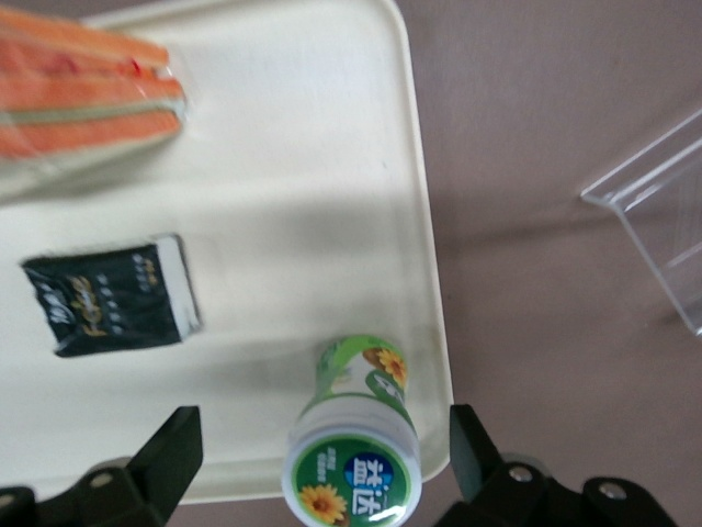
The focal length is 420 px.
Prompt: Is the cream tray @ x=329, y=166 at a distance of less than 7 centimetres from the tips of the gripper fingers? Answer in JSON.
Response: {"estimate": false}

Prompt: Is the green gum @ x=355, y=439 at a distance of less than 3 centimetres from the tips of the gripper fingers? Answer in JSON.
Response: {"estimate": true}

